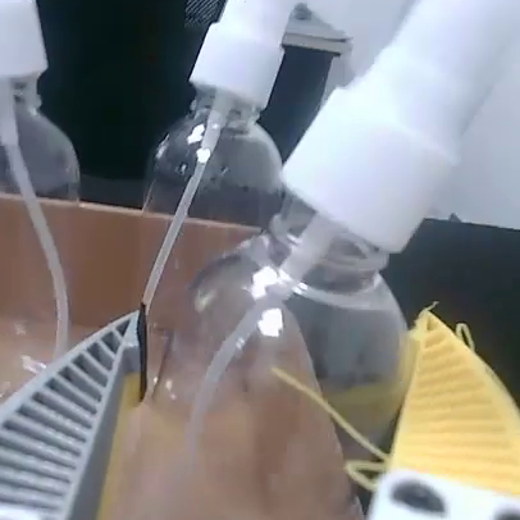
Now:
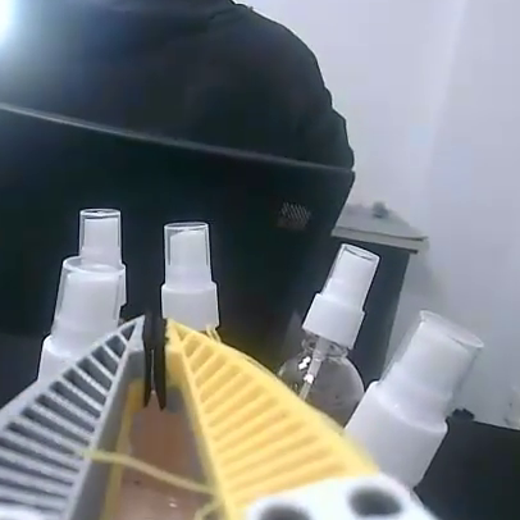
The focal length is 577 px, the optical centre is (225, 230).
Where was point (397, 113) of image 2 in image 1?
out of view
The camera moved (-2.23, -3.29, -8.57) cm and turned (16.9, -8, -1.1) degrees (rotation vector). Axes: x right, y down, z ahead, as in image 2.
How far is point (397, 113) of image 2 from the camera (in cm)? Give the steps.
In image 1: out of view, so can't triangulate
Estimated depth ~ 175.0 cm
